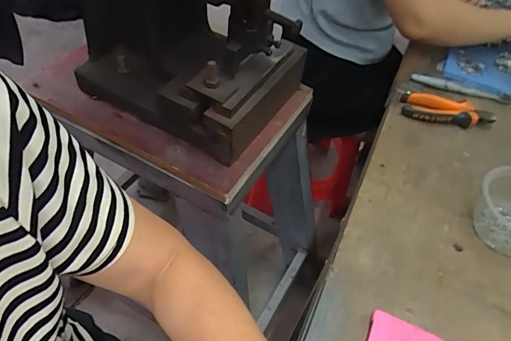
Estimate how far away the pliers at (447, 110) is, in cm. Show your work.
Edge pixels: (399, 100), (496, 119)
True size across the line of sight ≈ 16.1 cm
Size in the image = √((496 - 399)² + (119 - 100)²) = 99 px
Focal length ≈ 380 px
Depth = focal length · true size / size in the image = 380 · 16.1 / 99 = 61.8 cm
